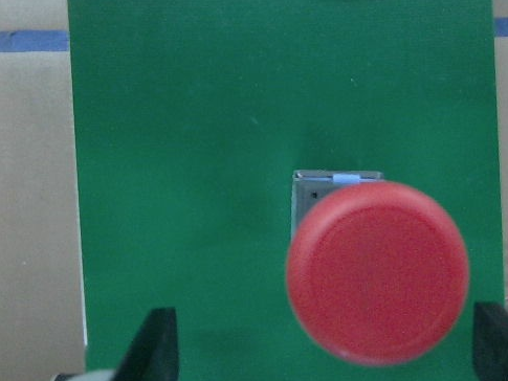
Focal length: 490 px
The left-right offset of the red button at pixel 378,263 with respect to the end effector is 1 centimeter right.
